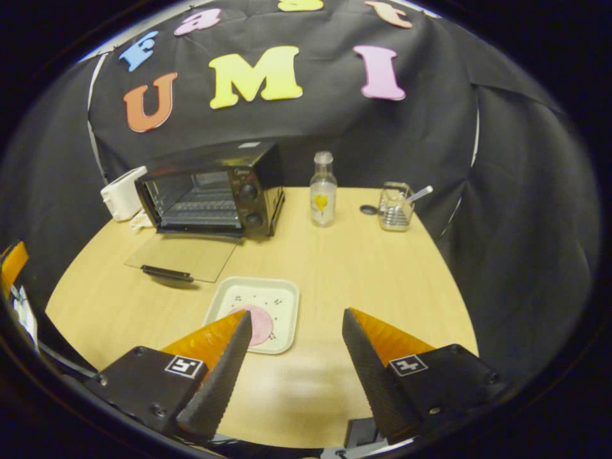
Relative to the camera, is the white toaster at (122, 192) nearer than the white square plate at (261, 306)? no
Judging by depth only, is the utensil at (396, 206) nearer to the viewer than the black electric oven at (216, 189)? yes
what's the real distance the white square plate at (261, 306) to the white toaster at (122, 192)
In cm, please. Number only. 70.3
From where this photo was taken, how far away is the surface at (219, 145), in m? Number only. 0.713
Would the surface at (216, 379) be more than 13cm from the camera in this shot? no
